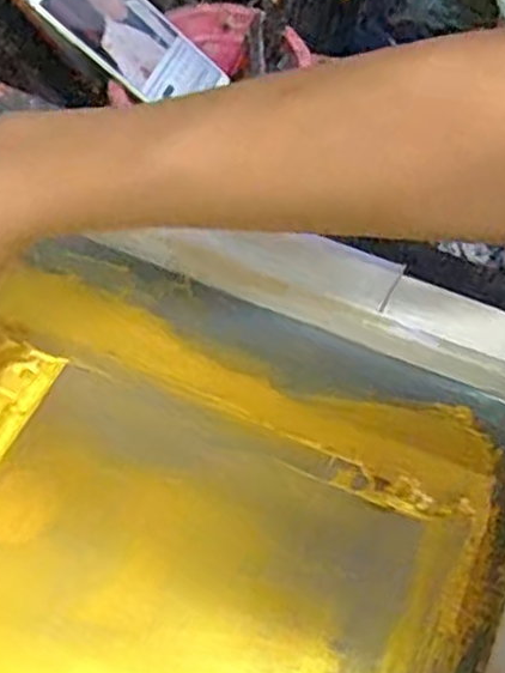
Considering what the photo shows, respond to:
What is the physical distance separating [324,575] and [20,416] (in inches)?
7.20

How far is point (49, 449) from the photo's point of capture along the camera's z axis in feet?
1.521

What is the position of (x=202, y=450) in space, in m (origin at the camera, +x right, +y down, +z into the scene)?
(-0.025, 0.059, 0.456)

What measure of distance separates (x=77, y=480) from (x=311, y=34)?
1.762 feet

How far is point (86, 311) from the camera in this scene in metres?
0.503

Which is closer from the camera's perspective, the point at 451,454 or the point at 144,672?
the point at 144,672

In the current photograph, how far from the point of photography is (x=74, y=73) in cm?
70.3

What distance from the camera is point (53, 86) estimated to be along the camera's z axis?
69.0 centimetres

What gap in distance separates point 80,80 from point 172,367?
1.101ft

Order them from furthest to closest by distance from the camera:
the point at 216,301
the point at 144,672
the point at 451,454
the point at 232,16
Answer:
the point at 232,16, the point at 216,301, the point at 451,454, the point at 144,672

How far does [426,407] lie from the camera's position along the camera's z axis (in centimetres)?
46.4

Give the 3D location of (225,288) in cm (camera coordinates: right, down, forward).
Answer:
(-1.5, -2.9, 50.0)

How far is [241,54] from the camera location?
67.7 cm

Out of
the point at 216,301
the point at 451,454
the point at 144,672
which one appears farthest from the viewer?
the point at 216,301

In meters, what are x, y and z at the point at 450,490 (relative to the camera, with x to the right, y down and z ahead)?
(0.104, 0.080, 0.441)

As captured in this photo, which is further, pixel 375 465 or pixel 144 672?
pixel 375 465

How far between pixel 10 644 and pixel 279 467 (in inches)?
5.83

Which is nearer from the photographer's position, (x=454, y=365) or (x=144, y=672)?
(x=144, y=672)

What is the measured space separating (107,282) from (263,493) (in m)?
0.161

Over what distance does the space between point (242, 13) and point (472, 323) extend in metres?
0.363

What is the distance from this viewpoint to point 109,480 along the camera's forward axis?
451 millimetres

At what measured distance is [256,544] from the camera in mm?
433

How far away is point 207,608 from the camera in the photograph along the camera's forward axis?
0.419 m
